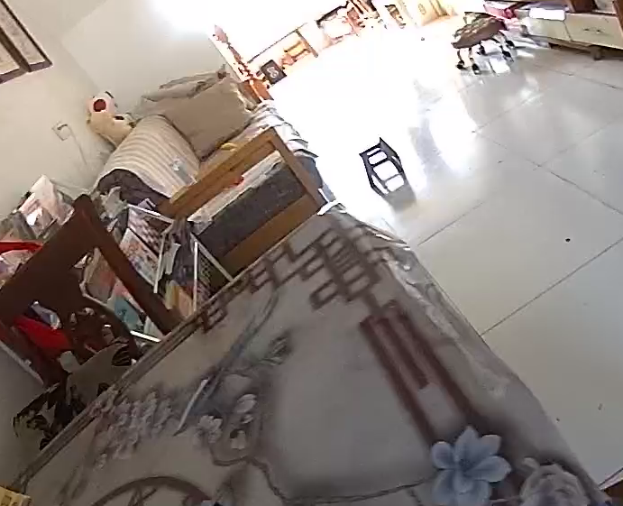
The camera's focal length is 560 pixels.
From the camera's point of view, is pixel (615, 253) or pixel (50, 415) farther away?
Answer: pixel (615, 253)
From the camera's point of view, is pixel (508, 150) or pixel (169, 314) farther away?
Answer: pixel (508, 150)
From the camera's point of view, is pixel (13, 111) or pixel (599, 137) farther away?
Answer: pixel (13, 111)
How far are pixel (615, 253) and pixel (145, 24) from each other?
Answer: 10.8 feet
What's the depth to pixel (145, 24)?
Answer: 11.4 feet
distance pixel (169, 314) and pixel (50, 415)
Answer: 1.1 feet
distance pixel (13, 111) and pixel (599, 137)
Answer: 8.1 feet
